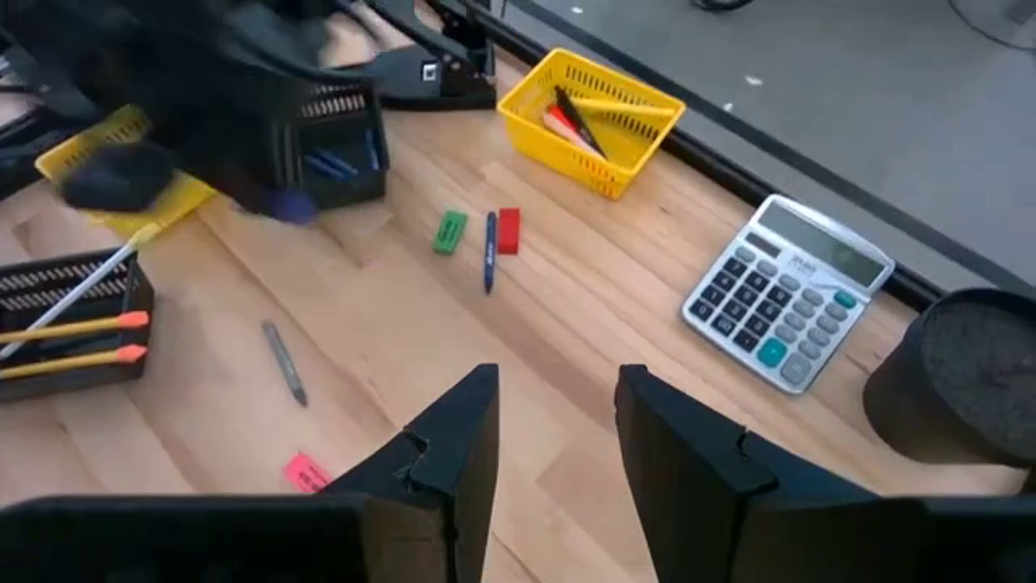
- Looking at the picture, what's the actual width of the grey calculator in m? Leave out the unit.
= 0.118
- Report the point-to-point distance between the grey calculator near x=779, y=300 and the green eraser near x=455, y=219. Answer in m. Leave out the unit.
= 0.300
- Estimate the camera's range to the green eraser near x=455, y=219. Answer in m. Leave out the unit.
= 0.509
